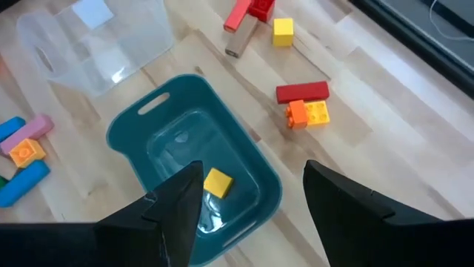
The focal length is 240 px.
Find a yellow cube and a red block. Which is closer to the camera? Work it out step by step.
Yellow cube: pixel (218, 182), depth: about 31.3 cm
Red block: pixel (313, 91), depth: about 35.6 cm
Comparison: 31.3 < 35.6
Closer: yellow cube
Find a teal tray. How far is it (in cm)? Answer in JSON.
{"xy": [188, 130], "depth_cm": 36.7}
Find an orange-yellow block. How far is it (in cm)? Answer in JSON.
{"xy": [27, 152], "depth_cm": 36.4}
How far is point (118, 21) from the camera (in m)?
0.44
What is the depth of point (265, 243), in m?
0.32
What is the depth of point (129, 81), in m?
0.41
